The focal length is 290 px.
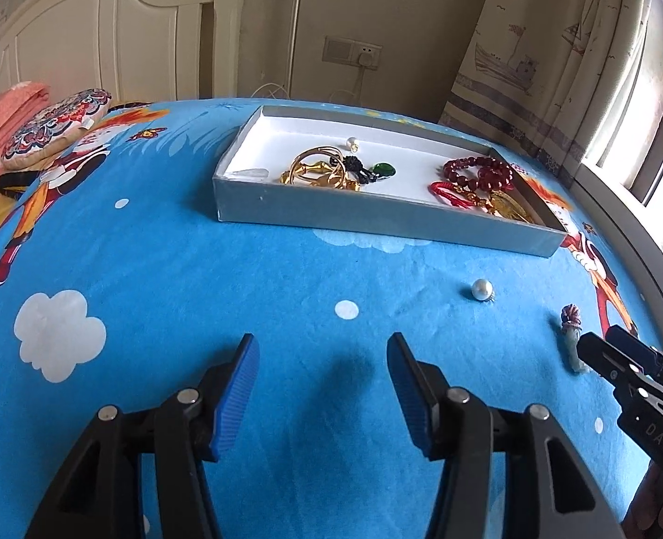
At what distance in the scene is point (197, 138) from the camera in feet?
0.871

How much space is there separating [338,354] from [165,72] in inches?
39.58

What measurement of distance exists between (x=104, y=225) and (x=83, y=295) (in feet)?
0.220

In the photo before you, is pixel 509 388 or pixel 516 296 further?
pixel 516 296

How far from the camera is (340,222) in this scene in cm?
18.6

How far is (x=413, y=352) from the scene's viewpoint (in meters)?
0.140

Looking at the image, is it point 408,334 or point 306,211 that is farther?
point 306,211

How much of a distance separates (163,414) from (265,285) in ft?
0.320

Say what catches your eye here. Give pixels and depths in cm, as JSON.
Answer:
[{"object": "pearl", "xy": [481, 289], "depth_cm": 16.6}]

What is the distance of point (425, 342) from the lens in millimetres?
145

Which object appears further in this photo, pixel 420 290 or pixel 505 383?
pixel 420 290

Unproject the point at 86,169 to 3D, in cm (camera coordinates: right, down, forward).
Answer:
(-26.0, -10.7, 21.1)

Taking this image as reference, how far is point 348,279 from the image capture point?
0.166 metres

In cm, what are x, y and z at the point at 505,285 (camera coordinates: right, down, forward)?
(12.8, 1.2, 18.5)

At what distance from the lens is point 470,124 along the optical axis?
0.586m

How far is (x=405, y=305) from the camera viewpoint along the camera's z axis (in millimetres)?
161

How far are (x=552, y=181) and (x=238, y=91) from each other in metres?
0.911

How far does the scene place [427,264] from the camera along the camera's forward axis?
185 millimetres
